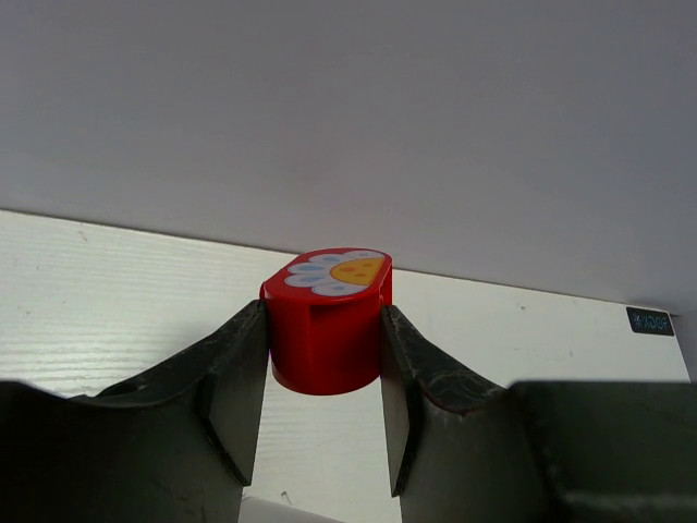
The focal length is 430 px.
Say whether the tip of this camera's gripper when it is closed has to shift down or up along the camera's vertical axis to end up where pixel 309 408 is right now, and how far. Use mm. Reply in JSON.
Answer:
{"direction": "down", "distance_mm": 84}

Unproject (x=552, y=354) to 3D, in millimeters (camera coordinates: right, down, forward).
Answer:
(225, 94, 450)

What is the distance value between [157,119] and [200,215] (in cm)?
9.2

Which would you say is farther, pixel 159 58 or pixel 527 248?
pixel 527 248

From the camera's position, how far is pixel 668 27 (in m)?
0.154

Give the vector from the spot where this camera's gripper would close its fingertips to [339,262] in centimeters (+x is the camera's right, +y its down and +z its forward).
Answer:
(0.5, -1.8, 1.7)

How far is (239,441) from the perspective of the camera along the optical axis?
0.338 ft

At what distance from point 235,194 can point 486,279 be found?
27.4 centimetres

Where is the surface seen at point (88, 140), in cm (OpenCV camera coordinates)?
(-11.9, -5.9, 19.9)

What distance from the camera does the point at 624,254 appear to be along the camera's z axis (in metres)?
0.381

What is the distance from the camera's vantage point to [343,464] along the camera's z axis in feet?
0.986

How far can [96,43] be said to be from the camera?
0.150m

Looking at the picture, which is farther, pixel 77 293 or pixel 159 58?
pixel 77 293

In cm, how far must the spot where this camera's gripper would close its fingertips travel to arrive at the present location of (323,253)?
3.8

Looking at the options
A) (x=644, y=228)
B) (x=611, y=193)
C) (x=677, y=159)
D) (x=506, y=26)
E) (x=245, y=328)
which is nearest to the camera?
(x=245, y=328)

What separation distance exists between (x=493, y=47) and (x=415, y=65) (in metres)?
0.029

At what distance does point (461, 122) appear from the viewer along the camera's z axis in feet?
0.655

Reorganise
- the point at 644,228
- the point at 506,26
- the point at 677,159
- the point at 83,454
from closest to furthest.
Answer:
the point at 83,454 < the point at 506,26 < the point at 677,159 < the point at 644,228

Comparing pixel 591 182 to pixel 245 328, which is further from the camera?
pixel 591 182

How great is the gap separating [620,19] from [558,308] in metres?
0.386

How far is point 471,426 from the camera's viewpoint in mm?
46

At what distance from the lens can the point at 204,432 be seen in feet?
0.258

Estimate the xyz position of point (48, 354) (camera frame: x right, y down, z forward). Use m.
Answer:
(-0.164, 0.050, 0.238)

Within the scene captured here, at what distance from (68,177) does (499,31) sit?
8.65 inches

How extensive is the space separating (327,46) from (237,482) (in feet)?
0.473

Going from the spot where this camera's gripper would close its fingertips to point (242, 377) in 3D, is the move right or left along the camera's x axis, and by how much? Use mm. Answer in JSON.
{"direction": "left", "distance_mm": 19}

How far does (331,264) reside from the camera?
0.165 meters
